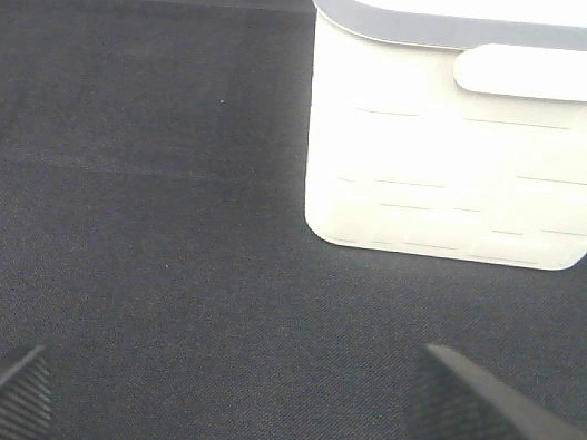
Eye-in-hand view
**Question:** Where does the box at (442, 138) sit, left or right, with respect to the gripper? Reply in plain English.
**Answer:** To grasp the box at (442, 138), the jaws have to slide right.

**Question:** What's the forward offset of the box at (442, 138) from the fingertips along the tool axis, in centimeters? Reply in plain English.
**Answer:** The remaining forward travel before the fingers are even with the box at (442, 138) is 23 cm.

